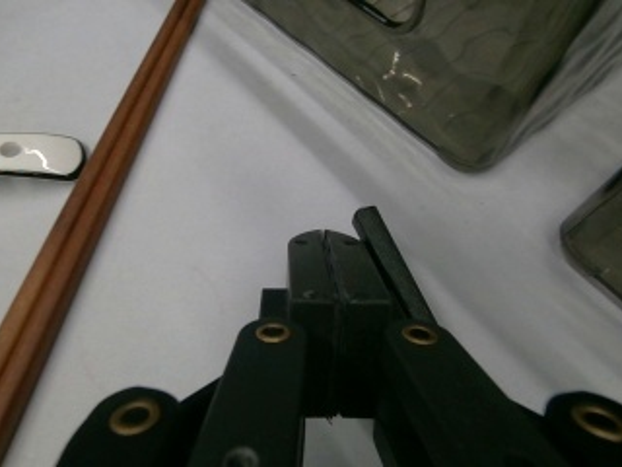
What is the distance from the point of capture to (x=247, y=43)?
162 millimetres

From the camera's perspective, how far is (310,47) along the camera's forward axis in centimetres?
15.6

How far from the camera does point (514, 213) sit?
12.7 cm

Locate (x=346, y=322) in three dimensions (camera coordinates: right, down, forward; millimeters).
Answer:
(6, 15, 74)

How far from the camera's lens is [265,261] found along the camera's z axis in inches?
4.69

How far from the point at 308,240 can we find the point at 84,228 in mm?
69

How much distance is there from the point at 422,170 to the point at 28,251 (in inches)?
4.84

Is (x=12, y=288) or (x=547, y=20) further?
(x=12, y=288)

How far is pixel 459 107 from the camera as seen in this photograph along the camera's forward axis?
0.118m

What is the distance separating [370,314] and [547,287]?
0.067 meters

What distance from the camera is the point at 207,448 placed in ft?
0.154

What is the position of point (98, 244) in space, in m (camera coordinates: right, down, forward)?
(-0.064, 0.003, 0.121)

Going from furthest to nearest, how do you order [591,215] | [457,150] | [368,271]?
[457,150]
[591,215]
[368,271]

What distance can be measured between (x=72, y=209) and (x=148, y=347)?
0.162 ft

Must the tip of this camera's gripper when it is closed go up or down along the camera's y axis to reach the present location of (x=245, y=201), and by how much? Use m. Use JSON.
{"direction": "up", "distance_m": 0.018}

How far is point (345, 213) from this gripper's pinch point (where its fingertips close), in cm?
2.2

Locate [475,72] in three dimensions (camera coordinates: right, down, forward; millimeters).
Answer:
(40, -40, 108)

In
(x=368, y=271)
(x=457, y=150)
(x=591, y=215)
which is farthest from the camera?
(x=457, y=150)

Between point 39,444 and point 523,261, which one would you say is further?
point 523,261

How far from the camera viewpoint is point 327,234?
0.323ft

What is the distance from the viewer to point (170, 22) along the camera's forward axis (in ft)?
0.534

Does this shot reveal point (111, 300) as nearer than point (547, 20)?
No

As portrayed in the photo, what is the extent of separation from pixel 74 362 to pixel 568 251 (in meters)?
0.133

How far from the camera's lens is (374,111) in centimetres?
14.5

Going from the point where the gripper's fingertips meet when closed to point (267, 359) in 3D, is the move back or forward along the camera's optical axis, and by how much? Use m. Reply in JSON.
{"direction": "back", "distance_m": 0.049}

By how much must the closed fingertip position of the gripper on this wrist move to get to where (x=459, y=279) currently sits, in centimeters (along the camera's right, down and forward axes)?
(4.0, 0.4, 0.5)

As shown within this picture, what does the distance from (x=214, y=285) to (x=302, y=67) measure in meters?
0.089
